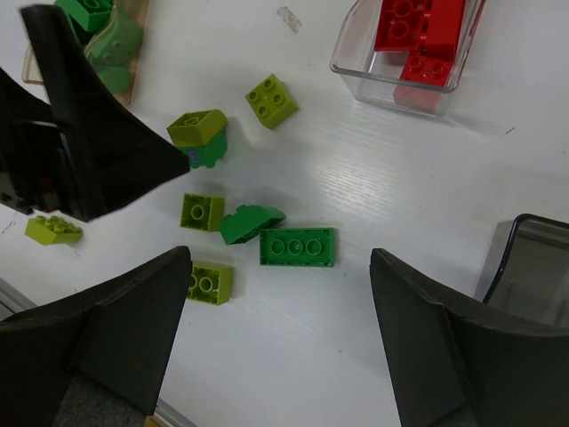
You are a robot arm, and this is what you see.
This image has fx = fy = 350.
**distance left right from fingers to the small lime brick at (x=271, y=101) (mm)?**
Left by 13 millimetres

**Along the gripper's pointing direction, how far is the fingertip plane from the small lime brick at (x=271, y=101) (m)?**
Approximately 0.176 metres

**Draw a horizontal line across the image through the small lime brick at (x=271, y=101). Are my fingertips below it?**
Yes

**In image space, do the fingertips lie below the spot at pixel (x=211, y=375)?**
No

